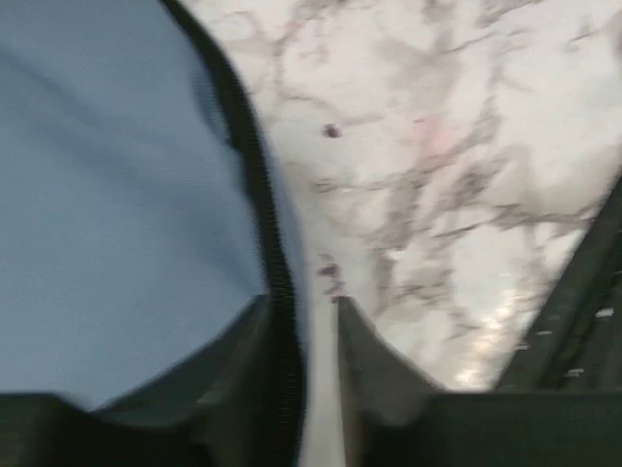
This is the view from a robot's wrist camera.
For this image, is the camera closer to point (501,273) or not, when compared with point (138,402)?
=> No.
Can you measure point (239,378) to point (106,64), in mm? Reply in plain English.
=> As the crow flies, point (239,378) to point (106,64) is 189 millimetres.
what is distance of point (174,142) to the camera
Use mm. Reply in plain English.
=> Point (174,142) has a depth from the camera of 234 millimetres.
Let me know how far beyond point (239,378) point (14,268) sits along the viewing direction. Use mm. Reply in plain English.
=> In this image, point (14,268) is behind point (239,378) by roughly 119 millimetres.
